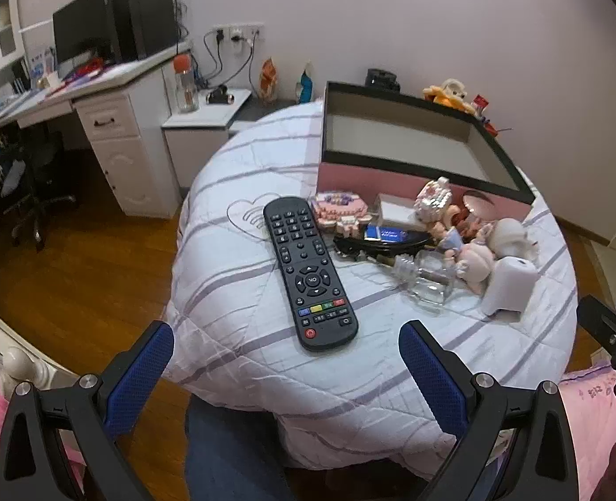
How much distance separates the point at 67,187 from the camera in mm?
1189

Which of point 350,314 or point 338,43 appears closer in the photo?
point 350,314

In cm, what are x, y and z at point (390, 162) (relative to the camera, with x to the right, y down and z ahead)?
(8.2, -8.5, 24.8)

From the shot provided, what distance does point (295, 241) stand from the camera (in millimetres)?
234

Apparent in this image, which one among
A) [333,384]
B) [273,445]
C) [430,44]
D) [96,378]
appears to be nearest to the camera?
[96,378]

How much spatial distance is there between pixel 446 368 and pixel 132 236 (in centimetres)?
136.7

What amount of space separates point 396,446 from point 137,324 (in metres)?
1.009

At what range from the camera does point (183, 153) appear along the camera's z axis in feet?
3.397

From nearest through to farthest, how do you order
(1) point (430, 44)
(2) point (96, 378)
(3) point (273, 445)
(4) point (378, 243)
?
(2) point (96, 378) → (4) point (378, 243) → (3) point (273, 445) → (1) point (430, 44)

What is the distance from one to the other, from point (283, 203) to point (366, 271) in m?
0.101

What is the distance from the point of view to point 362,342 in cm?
19.4

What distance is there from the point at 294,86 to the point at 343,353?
1.264m

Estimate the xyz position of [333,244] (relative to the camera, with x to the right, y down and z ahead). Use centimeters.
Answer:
(2.3, -0.5, 24.9)

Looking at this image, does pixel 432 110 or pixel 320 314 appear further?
pixel 432 110

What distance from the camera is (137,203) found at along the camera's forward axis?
109.5 cm

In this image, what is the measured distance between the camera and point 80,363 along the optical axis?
2.329 ft

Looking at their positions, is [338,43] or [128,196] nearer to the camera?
[338,43]

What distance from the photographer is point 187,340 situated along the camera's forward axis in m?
0.226

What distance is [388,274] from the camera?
0.769 feet

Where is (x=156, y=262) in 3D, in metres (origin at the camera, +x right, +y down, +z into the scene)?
(-0.646, 0.055, 1.041)

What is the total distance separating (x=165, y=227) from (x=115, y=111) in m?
0.601

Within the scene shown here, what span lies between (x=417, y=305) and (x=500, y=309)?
0.099 meters

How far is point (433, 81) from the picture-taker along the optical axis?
1000 mm
